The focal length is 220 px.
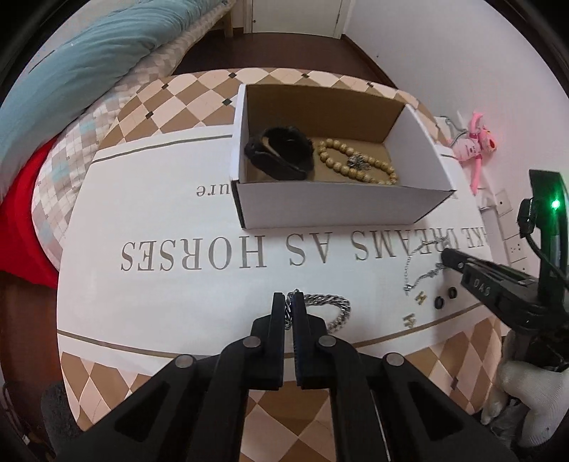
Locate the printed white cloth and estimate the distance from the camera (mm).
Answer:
(160, 220), 181 mm

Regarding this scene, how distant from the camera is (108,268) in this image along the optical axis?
15.9 cm

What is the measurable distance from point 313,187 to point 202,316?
128 mm

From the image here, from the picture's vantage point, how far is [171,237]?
0.580 feet

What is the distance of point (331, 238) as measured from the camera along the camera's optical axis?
0.19 m

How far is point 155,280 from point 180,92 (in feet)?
0.93

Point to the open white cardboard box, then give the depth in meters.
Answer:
(341, 204), 0.157 meters

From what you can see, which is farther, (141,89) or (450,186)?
(141,89)

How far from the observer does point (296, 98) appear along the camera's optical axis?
7.00 inches

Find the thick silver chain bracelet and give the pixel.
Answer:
(334,307)

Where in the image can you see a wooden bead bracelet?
(356,164)

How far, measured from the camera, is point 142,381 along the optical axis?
0.422 feet

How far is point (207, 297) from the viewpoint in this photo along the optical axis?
163 mm

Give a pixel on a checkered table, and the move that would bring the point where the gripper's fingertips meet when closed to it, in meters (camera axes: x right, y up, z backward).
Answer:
(199, 92), offset (-0.128, 0.256, -0.119)

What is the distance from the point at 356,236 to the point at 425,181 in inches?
3.61

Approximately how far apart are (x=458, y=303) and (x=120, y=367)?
0.35 meters

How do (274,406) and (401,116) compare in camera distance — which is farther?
(401,116)

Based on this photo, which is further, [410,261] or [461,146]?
[461,146]

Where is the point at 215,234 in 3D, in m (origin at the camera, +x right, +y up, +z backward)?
(-0.061, 0.006, -0.182)

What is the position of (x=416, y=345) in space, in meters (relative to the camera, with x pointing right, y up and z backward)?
(0.124, -0.098, -0.162)

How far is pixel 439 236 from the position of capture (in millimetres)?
204

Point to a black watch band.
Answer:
(281,153)

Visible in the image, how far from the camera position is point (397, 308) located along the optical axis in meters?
0.17
